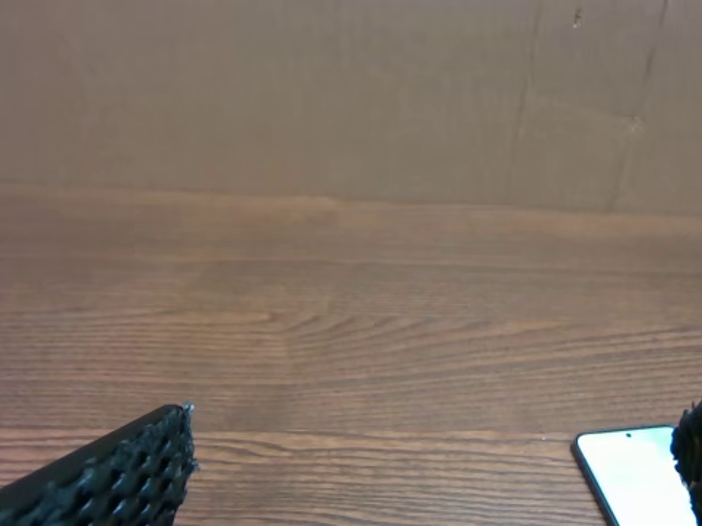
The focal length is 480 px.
Robot, is the phone under 13 cm from your finger tips?
[A] No
[B] Yes
=> A
